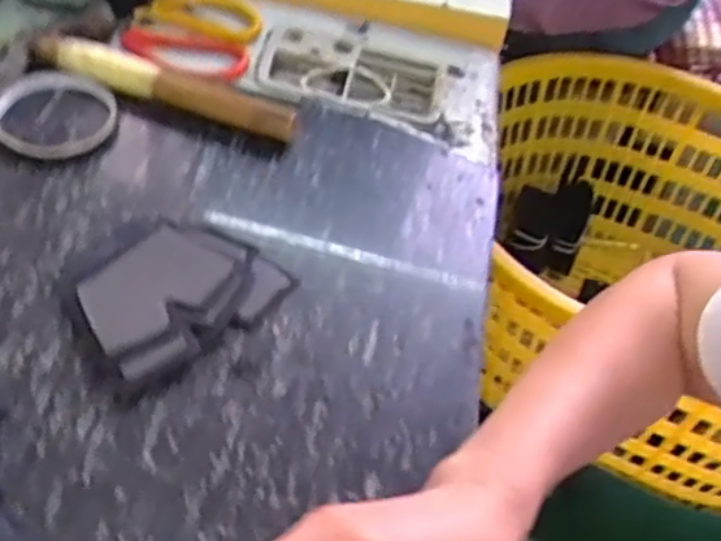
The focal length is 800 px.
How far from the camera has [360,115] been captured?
622 mm

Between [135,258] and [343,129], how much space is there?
0.655 ft

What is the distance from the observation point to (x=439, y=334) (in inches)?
18.88

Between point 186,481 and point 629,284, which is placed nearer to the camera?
point 186,481

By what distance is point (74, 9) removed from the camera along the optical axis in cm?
65.4

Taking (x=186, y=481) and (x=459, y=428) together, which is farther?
(x=459, y=428)

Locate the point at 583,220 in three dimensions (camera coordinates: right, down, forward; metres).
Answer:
(0.318, -0.071, 1.164)

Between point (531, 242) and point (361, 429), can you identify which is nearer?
point (361, 429)

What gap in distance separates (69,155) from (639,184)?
0.904m

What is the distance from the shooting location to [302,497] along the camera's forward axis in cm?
40.0

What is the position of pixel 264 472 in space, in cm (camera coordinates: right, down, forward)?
(-4.9, 10.2, 40.3)

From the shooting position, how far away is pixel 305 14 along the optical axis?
2.309 ft

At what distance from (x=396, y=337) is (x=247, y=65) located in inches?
11.16

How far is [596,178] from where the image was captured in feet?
3.910

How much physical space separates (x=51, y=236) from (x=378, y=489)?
243 mm

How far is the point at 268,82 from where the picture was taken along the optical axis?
626 millimetres

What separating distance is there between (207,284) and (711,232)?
942 millimetres

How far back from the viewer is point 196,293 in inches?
17.63

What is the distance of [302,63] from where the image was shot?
2.165ft

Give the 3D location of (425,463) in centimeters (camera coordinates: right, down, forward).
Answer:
(3.4, 10.1, 42.3)

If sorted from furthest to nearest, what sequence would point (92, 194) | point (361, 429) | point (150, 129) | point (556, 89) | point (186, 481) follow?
point (556, 89), point (150, 129), point (92, 194), point (361, 429), point (186, 481)

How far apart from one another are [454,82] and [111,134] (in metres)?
0.289

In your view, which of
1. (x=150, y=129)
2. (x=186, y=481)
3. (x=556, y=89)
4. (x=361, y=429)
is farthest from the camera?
(x=556, y=89)
